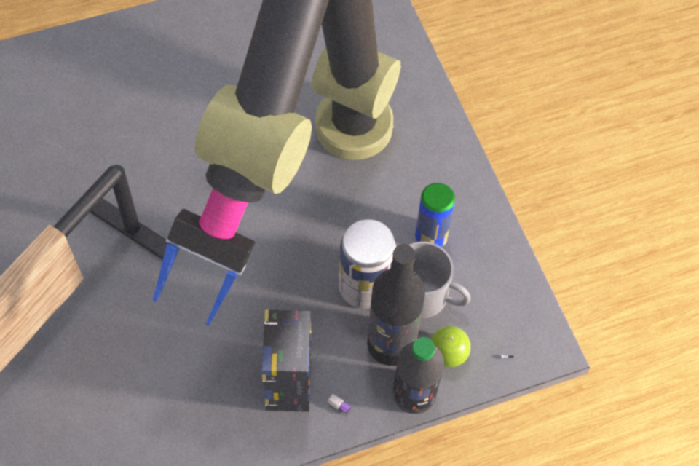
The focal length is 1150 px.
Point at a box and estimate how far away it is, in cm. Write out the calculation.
Position in the image: (287, 360)
Opposite edges: (262, 359), (310, 361)
Size in the image = sqrt((310 - 262)^2 + (361 - 359)^2) = 48 px
Actual size ≈ 6.7 cm
Distance from the camera = focal length * actual size / size in the image = 1150 * 6.7 / 48 = 160.5 cm
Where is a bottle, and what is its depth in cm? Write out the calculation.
Position in the image: (418, 376)
Opposite edges: (396, 371), (440, 379)
Size in the image = sqrt((440 - 396)^2 + (379 - 371)^2) = 45 px
Actual size ≈ 6.4 cm
Distance from the camera = focal length * actual size / size in the image = 1150 * 6.4 / 45 = 163.6 cm
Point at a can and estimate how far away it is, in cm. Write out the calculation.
Position in the image: (435, 214)
Opposite edges: (418, 210), (450, 217)
Size in the image = sqrt((450 - 418)^2 + (217 - 210)^2) = 33 px
Actual size ≈ 5.1 cm
Distance from the camera = focal length * actual size / size in the image = 1150 * 5.1 / 33 = 177.7 cm
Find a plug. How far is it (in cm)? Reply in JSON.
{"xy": [338, 403], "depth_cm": 173.1}
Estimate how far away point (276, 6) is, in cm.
137.2
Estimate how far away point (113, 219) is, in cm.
187.6
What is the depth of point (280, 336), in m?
1.62
